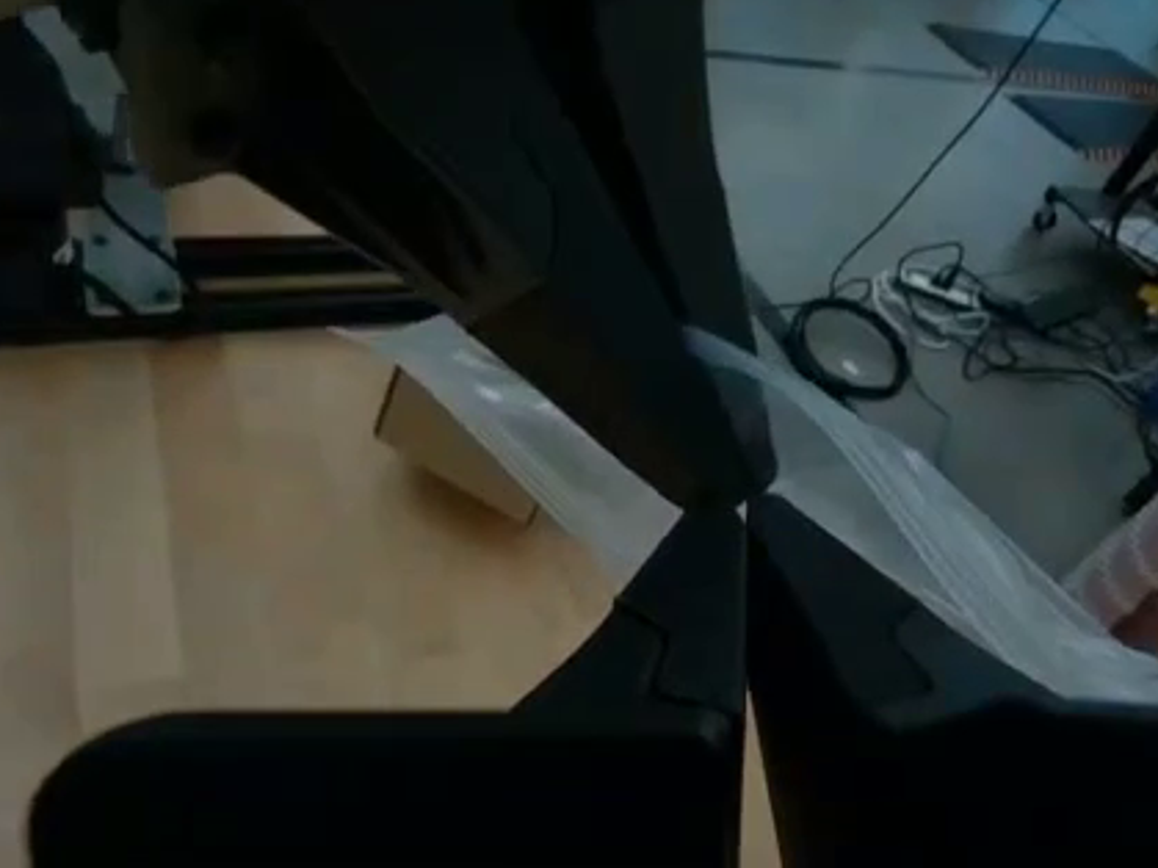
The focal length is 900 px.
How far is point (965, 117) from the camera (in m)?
3.39
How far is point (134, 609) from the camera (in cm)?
42.8
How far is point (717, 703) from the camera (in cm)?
5.9
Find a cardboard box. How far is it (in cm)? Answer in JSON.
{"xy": [418, 429], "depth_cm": 48.9}
